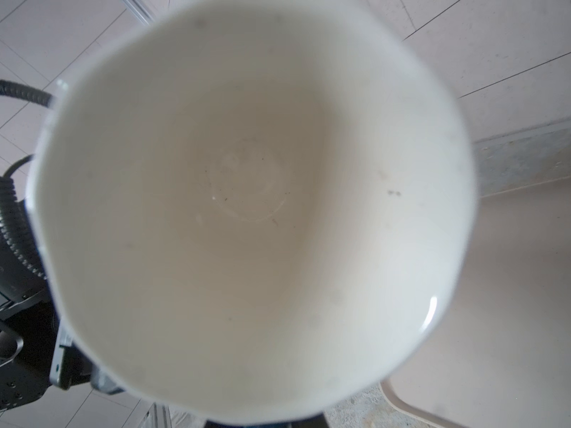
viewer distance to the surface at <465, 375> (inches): 10
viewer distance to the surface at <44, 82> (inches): 22
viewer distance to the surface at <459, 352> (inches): 10
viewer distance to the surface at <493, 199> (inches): 14
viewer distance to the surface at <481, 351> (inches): 10
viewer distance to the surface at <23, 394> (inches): 7
